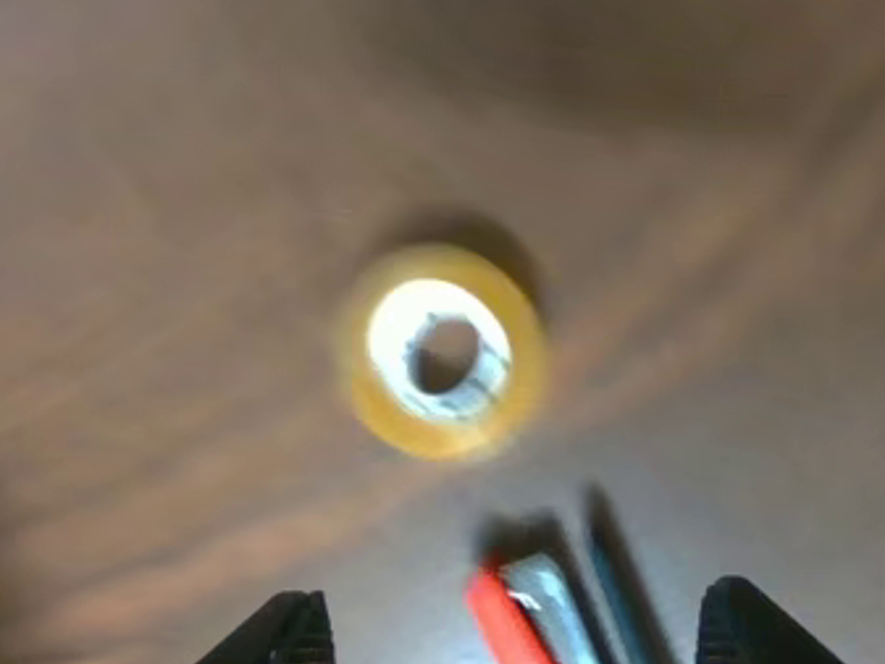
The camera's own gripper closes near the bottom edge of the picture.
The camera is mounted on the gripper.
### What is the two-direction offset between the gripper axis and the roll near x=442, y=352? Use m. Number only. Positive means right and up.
(-0.021, -0.033)

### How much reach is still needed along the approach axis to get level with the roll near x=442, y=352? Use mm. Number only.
150

